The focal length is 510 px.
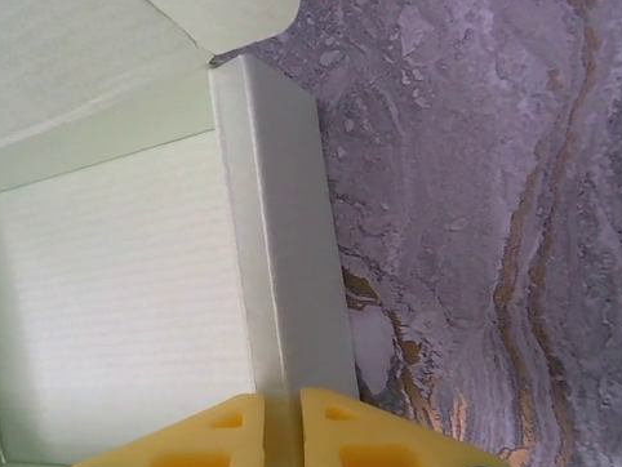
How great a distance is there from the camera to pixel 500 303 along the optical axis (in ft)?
0.371

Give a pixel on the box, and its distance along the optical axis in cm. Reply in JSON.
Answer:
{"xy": [111, 303], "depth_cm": 15.8}

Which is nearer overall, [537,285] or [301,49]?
[537,285]

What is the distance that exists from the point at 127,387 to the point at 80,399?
0.86 inches

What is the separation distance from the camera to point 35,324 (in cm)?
17.1

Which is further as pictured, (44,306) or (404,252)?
(44,306)

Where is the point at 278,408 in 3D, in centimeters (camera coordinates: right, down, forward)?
(-0.6, 3.2, 9.2)

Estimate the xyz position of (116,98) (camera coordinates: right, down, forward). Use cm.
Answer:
(-3.9, -2.7, 9.7)

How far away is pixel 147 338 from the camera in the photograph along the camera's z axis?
0.505 feet

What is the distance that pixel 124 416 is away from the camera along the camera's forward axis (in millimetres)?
160

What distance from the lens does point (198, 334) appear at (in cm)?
14.7

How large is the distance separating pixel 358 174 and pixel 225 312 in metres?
0.055

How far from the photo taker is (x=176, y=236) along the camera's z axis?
14.6cm

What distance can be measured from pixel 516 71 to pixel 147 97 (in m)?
0.077

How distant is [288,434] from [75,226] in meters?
0.107

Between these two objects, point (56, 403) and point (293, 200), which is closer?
point (293, 200)

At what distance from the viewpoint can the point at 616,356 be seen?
0.341 ft

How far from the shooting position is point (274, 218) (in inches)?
3.72
